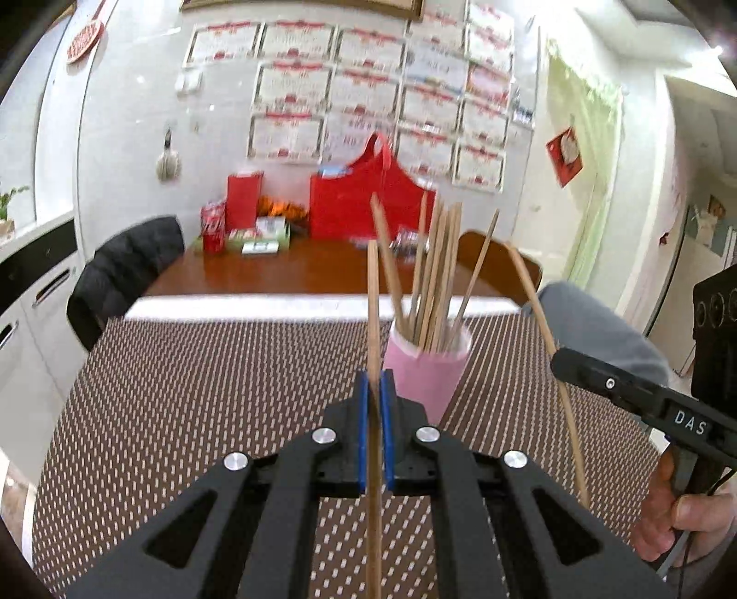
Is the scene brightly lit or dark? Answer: Brightly lit
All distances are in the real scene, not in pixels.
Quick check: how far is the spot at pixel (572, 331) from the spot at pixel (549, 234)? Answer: 49.8 inches.
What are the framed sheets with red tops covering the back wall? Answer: Certificates or awards
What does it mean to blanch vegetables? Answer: Boil briefly, then cool in ice water
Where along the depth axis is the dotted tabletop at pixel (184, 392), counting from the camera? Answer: 10.7 inches.
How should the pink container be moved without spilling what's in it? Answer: Keep it upright and move it slowly so the sticks don't tip out.
